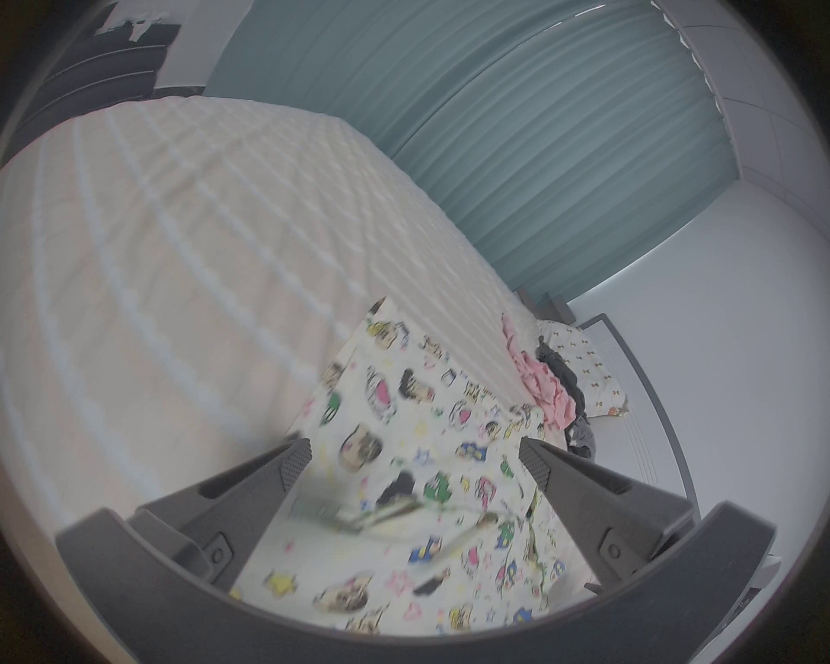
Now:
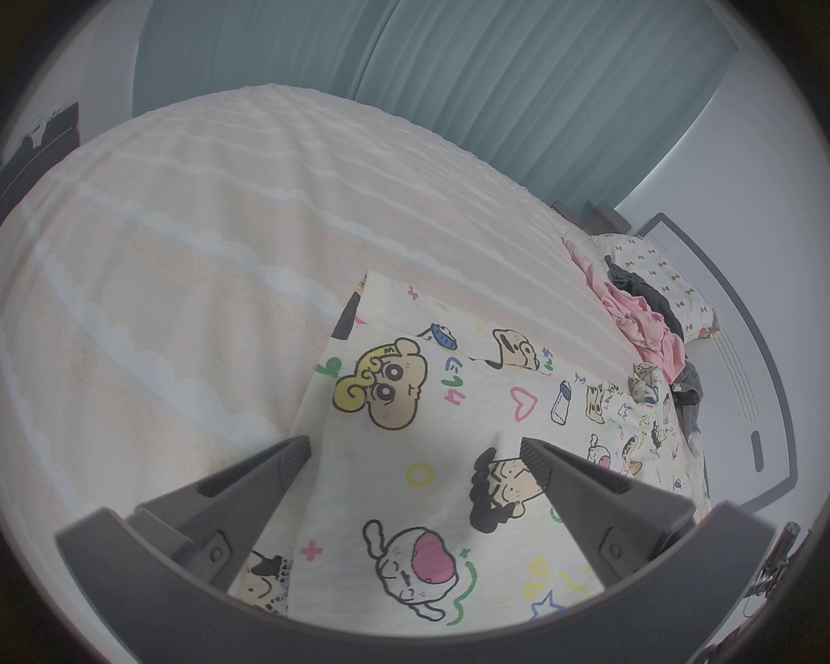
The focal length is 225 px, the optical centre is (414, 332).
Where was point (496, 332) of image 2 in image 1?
[426, 337]
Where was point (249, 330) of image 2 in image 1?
[344, 300]
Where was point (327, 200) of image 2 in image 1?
[371, 257]
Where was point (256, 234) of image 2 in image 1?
[345, 264]
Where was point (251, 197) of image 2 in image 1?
[340, 242]
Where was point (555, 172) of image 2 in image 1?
[525, 262]
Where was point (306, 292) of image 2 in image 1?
[362, 296]
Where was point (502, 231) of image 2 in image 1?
[453, 297]
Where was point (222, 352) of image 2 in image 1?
[335, 303]
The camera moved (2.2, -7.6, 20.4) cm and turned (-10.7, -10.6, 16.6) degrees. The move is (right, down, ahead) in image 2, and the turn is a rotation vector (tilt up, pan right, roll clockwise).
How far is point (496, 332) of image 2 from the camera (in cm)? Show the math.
Same point in image 1: (426, 337)
Lens distortion: small
Corrected for the turn = (426, 337) rotated by (10.7, 10.6, -16.6) degrees = (463, 285)
Disparity in y = 285 − 332 = -47 px
Pixels from centre = 285 − 332 = -47 px
Depth = (focal length × move down − pixels from centre × move ahead) ÷ disparity = (225 × (-7.6) − (-47) × 20.4) ÷ (-47) = (-1710 − (-958.8)) ÷ (-47) = -751.2 ÷ (-47) = 16.0 cm
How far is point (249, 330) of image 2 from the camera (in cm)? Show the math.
Same point in image 1: (344, 300)
Lens distortion: too large to triangulate
Depth ≈ 9.1 cm
